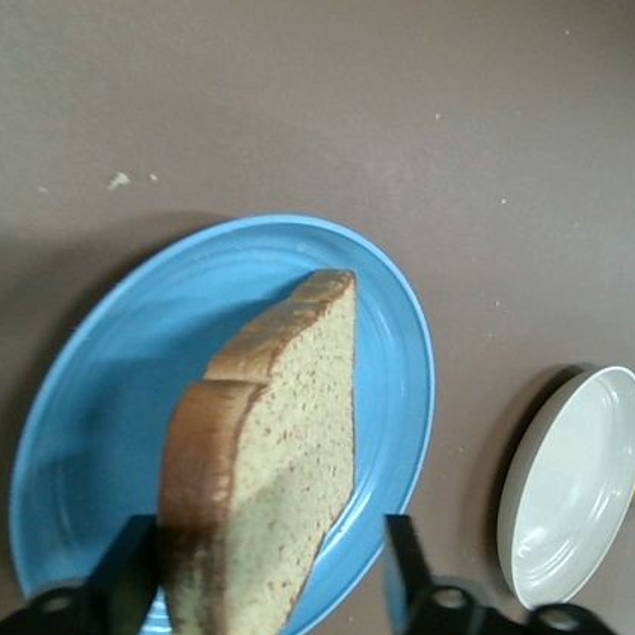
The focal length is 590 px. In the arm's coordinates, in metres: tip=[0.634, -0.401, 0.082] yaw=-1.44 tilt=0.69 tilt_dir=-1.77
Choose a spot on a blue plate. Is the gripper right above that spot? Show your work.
Blue plate: at (107, 404)
Spot straight below the gripper: (271, 541)
Offset right in the image ≈ -0.016 m
Offset up in the image ≈ 0.020 m
Image right, in the arm's axes = (cos(yaw), sin(yaw)) = (cos(-1.44), sin(-1.44)) = (0.130, -0.991)
Image up, in the arm's axes = (-sin(yaw), cos(yaw)) = (0.991, 0.130)
Move = offset right * image right + offset up * image up = -0.016 * (0.130, -0.991) + 0.020 * (0.991, 0.130) = (0.018, 0.018) m
Target = tip + move = (0.634, -0.401) + (0.018, 0.018) = (0.652, -0.383) m
Distance to move = sqrt(0.018^2 + 0.018^2) = 0.025 m
Lined up (within 0.02 m)? 0.025 >= 0.02, so no
